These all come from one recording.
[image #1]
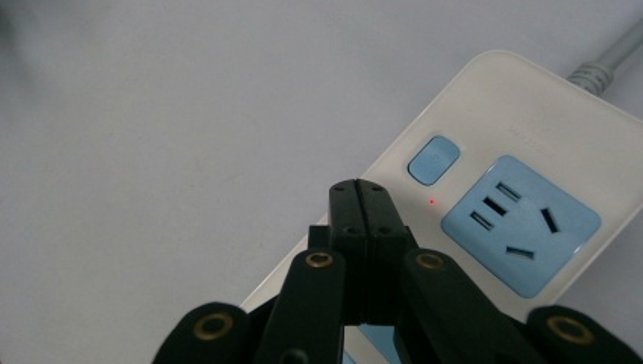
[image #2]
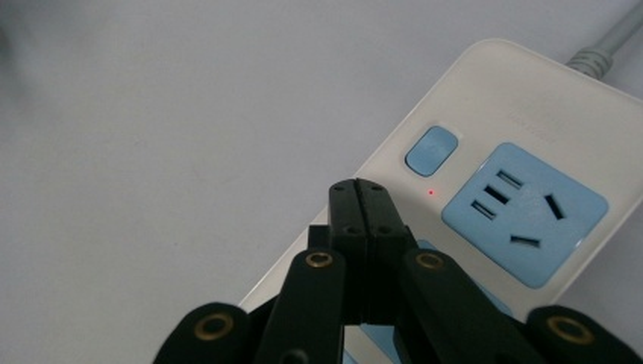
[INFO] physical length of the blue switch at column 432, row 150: 0.02 m
